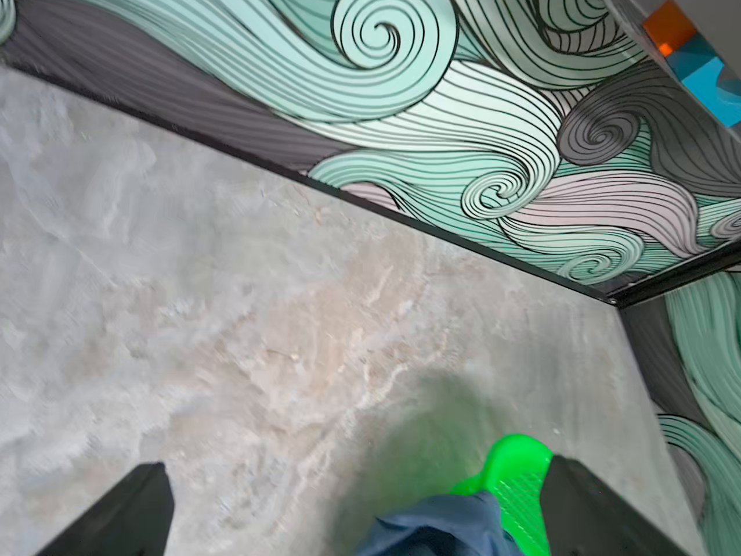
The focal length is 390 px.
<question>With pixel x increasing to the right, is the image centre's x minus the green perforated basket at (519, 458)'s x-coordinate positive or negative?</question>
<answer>negative</answer>
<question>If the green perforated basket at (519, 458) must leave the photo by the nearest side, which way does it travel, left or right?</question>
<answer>right</answer>
